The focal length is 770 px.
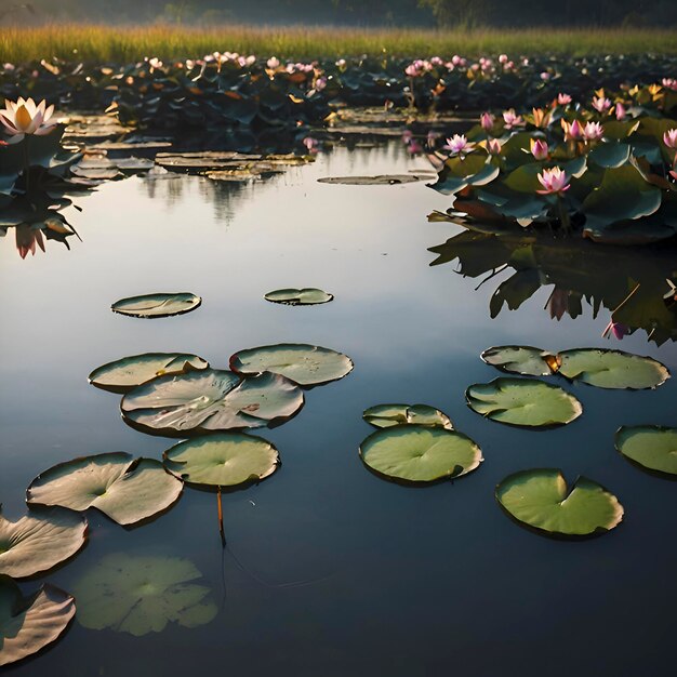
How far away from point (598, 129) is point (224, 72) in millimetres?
5812

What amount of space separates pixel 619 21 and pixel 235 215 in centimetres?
4642

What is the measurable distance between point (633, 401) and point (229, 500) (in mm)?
1126

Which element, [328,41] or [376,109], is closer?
[376,109]

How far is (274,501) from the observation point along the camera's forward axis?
1.59m

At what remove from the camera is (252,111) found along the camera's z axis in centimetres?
820

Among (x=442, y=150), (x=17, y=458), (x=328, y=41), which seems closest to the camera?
(x=17, y=458)

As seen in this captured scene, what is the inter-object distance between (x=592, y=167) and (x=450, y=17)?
4487 cm

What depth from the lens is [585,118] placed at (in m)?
4.77

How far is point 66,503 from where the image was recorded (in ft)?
5.04

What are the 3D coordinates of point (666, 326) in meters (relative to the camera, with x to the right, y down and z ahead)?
(1.11, -0.04, 2.58)

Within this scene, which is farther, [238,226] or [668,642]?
[238,226]

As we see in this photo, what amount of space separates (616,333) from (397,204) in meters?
2.34

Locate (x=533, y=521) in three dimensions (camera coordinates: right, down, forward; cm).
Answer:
(38, 36, 150)

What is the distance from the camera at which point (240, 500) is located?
1.59 meters

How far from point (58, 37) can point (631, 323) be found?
1299 cm

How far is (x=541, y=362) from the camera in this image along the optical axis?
7.33 ft

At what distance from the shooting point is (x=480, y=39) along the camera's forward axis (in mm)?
22438

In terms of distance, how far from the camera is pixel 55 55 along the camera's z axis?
12.5 m

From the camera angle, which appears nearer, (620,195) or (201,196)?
(620,195)

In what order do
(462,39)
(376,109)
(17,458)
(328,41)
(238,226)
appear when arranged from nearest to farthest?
(17,458) → (238,226) → (376,109) → (328,41) → (462,39)

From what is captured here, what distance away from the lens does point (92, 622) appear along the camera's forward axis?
124 cm

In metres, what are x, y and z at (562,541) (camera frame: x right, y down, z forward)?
(0.43, 0.39, 1.46)
